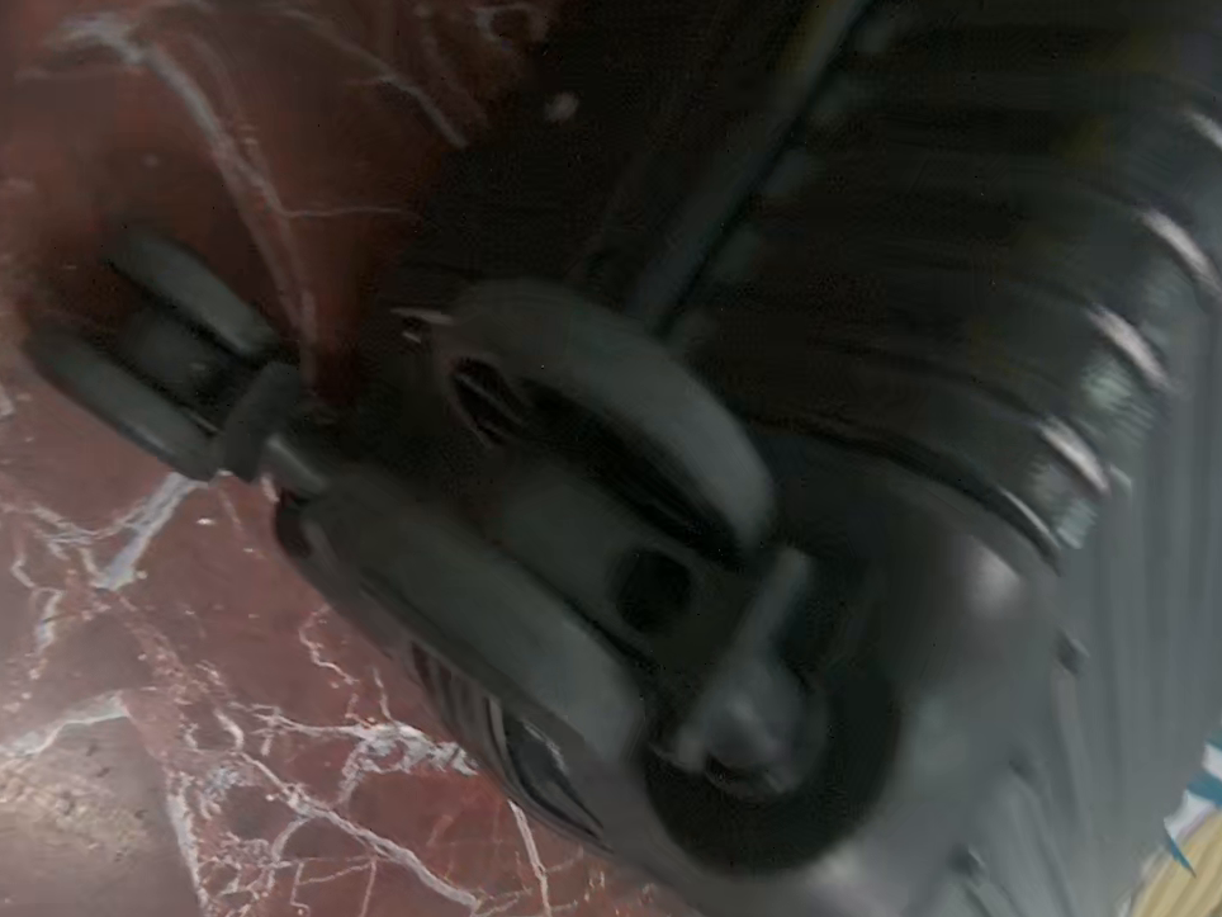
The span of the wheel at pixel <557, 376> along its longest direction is 1.9 inches.
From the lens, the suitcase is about 5.9 inches away.
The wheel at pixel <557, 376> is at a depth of 4.1 inches.
